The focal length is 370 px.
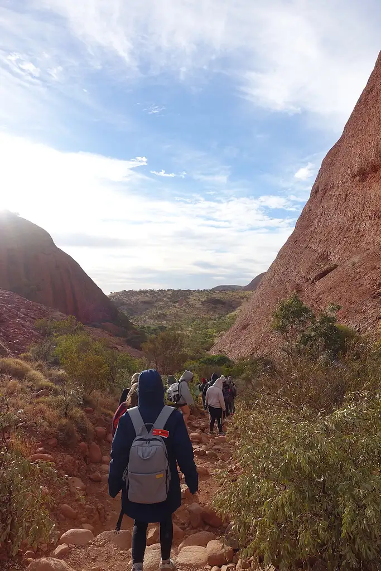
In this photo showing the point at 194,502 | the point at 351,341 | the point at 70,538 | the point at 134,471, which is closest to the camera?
the point at 134,471

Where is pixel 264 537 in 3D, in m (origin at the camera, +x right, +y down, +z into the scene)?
(0.57, 1.94, 2.85)

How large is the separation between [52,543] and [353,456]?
3.26 m

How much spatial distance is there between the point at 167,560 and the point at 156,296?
72586 millimetres

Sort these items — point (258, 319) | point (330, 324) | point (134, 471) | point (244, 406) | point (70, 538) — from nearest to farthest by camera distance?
point (134, 471), point (70, 538), point (244, 406), point (330, 324), point (258, 319)

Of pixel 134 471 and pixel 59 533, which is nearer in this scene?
pixel 134 471

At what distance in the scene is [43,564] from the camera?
3252 mm

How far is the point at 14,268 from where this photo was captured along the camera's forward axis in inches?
1614

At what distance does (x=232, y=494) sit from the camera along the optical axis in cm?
357

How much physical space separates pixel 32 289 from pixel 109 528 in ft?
127

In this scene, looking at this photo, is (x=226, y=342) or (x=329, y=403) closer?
(x=329, y=403)

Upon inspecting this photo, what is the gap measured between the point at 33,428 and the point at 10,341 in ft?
43.3

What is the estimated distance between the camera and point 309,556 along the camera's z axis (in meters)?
2.84

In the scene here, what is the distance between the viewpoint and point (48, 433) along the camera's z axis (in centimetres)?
604

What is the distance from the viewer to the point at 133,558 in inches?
120

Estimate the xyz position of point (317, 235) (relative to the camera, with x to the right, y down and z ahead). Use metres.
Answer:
(8.53, -3.40, 24.91)

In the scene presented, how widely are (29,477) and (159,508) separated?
5.11 feet

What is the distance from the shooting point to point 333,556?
2727 millimetres

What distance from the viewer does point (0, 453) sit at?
11.4ft

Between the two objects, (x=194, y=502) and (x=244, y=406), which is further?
(x=244, y=406)

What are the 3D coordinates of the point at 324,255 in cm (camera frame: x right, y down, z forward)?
(834, -185, 2295)

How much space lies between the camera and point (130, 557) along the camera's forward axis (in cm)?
385

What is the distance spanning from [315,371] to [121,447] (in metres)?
5.08
